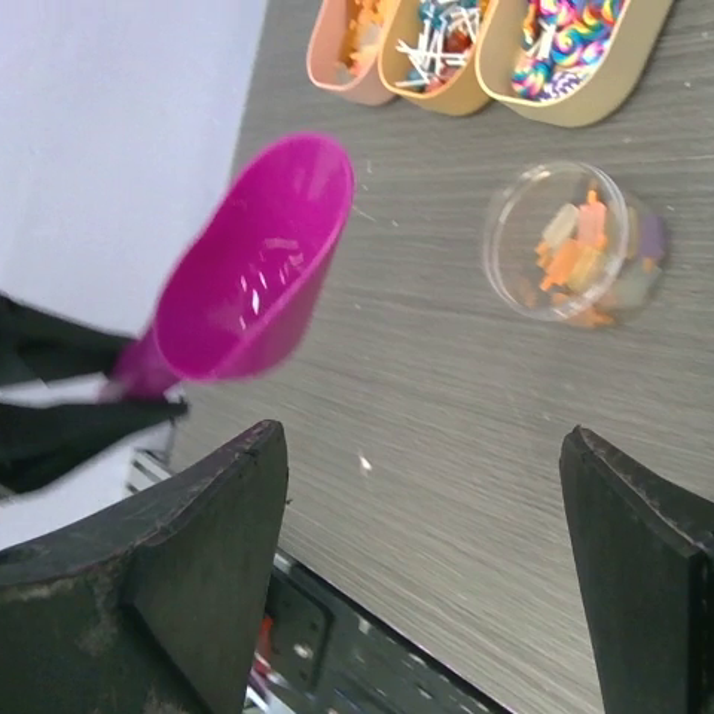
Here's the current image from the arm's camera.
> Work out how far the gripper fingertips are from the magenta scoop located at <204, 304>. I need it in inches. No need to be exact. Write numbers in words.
six inches
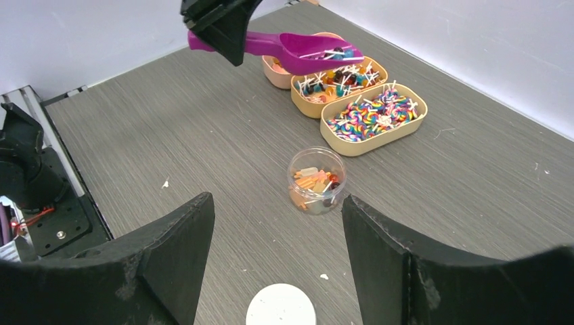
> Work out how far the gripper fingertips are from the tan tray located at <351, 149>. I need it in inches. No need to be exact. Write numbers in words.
fourteen inches
